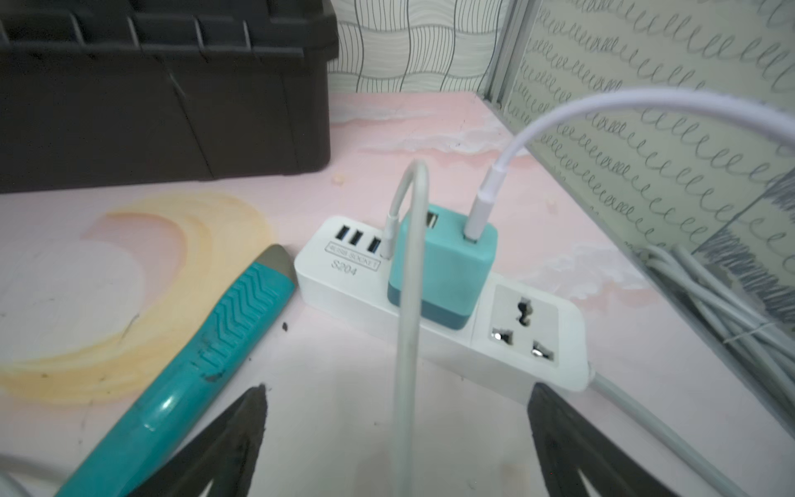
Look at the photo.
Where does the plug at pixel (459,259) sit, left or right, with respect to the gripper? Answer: right
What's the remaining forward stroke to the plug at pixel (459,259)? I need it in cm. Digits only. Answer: 3.4
